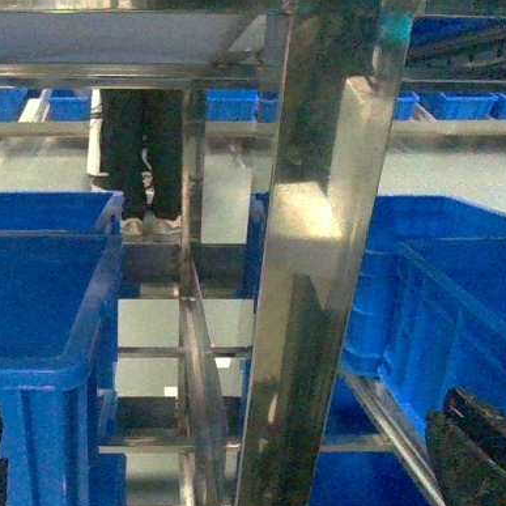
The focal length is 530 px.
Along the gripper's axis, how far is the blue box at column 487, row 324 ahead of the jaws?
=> 26.1 centimetres
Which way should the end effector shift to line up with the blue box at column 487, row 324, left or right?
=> right
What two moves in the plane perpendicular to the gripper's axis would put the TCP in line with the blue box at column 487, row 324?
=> right: 23.4 centimetres; down: 16.8 centimetres
